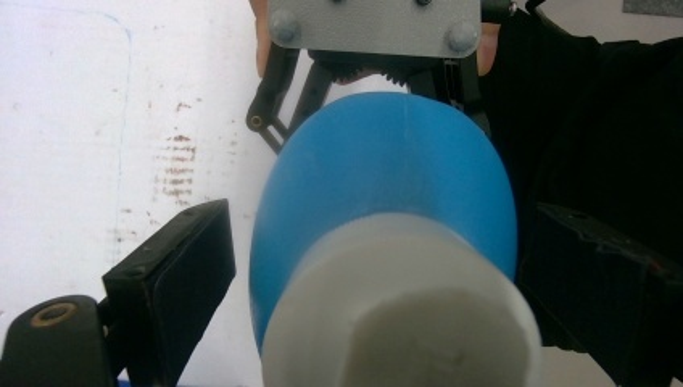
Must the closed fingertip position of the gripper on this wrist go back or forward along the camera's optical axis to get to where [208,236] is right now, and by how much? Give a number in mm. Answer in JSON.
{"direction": "back", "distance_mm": 27}

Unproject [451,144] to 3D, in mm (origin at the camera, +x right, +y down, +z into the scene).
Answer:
(30, -14, 96)

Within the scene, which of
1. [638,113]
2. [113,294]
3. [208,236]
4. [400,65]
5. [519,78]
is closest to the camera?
[113,294]

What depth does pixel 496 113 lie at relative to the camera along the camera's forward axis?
1.456 ft

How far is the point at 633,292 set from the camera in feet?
0.216

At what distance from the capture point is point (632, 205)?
344 mm

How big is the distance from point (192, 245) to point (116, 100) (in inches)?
14.19

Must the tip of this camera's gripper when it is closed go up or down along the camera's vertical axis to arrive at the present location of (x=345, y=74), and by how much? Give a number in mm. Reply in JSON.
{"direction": "up", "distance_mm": 59}

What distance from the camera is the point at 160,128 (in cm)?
36.0

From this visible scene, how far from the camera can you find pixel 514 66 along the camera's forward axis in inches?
17.19

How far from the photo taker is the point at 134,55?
0.357m

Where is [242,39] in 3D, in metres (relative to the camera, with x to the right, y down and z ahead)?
(-0.102, -0.158, 0.357)

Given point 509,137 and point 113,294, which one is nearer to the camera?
point 113,294

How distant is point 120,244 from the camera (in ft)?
1.196

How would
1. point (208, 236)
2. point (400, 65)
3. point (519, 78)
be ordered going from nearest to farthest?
point (208, 236) → point (400, 65) → point (519, 78)

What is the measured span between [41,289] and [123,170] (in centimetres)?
15.5

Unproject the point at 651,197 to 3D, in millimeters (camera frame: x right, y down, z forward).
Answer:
(298, 3, 334)

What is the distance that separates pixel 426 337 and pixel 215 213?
0.060 metres

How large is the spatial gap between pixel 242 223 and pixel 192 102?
0.135 m

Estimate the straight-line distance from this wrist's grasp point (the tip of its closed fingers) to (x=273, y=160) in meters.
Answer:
0.264

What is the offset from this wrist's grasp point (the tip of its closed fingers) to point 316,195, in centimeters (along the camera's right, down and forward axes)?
(-1.6, -0.7, -2.0)

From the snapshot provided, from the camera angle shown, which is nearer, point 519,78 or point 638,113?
point 638,113

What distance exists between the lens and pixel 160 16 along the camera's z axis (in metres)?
0.356

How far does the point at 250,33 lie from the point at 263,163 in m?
0.134

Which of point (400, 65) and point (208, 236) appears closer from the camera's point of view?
point (208, 236)

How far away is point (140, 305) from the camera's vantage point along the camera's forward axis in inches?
2.51
